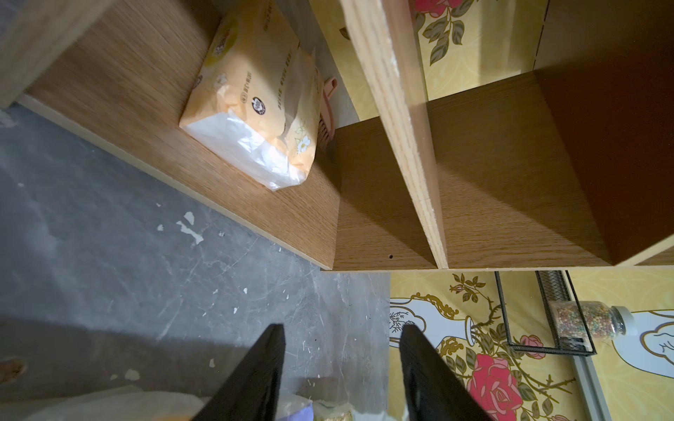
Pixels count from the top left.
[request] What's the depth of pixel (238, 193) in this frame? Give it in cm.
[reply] 20.1 cm.
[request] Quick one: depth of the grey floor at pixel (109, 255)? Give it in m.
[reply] 0.137 m.
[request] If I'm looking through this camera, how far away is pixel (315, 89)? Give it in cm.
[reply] 23.3 cm.
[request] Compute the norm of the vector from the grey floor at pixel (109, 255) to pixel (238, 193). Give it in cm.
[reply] 8.8 cm.
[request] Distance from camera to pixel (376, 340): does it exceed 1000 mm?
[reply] Nope.
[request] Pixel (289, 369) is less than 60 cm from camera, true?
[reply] Yep.
